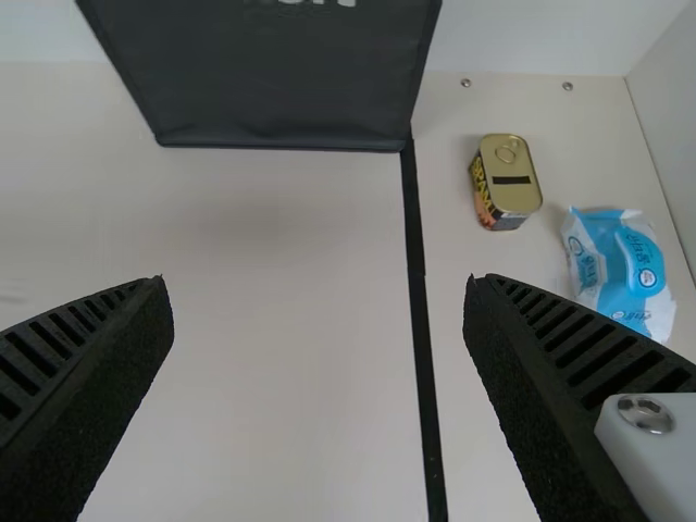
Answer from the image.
**Question:** Find the distance between the spot at (654, 19) and the camera. A rough figure will do.
**Answer:** Roughly 50 cm.

**Question:** Which is farther from the spot the photo was taken from, the spot at (237, 132) or the spot at (108, 494)?
**Answer:** Farther: the spot at (237, 132)

**Question:** Along the viewing direction, how far away is the spot at (373, 102)? A rough figure will do.
**Answer:** The camera is 44 cm from the spot at (373, 102).

